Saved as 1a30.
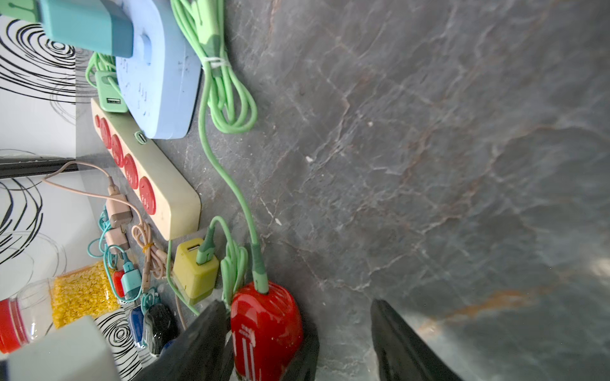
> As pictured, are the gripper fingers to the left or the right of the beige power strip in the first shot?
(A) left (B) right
(B) right
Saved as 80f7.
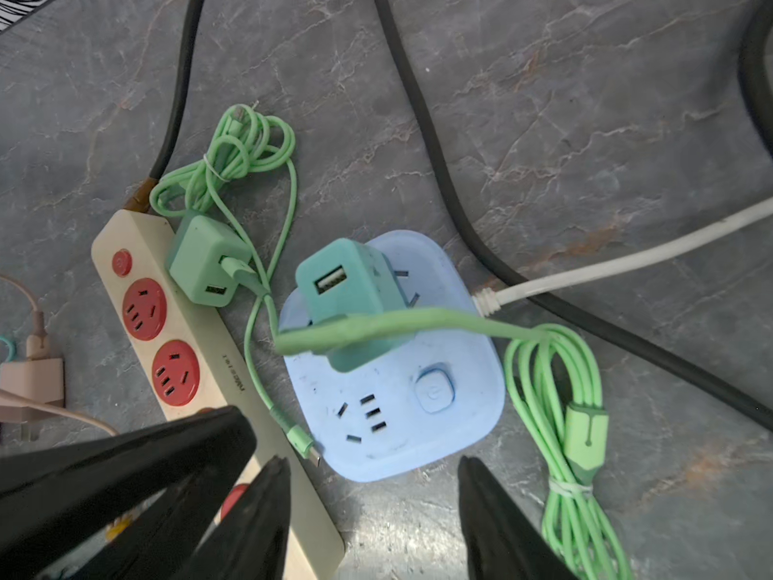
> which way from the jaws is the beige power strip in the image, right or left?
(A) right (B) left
(B) left
